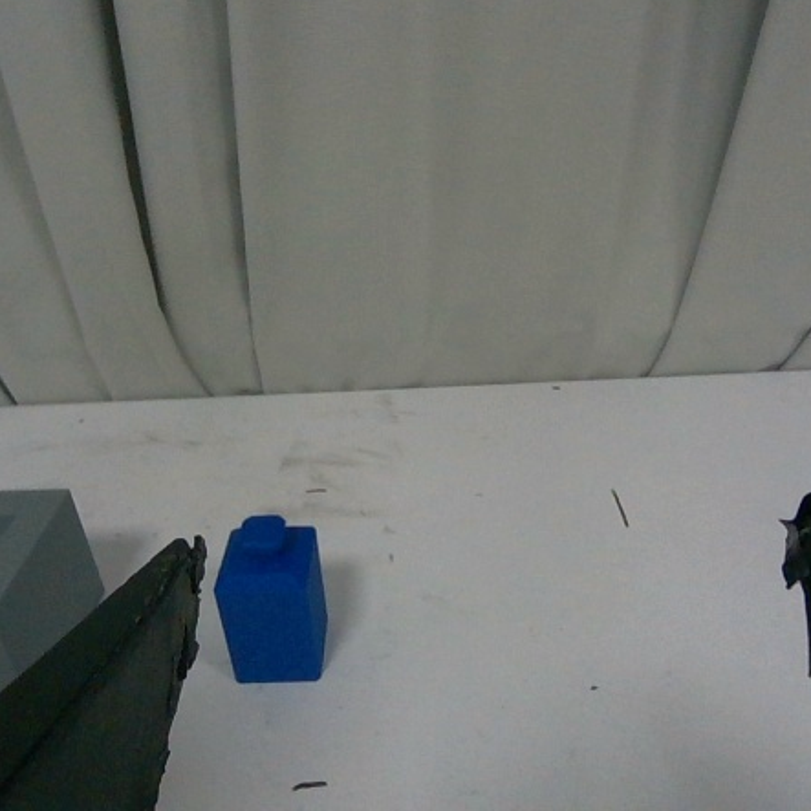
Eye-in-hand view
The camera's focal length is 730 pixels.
the block near column 270, row 590 z distance from camera: 14 in
the block near column 270, row 590 grip opening: 2 in
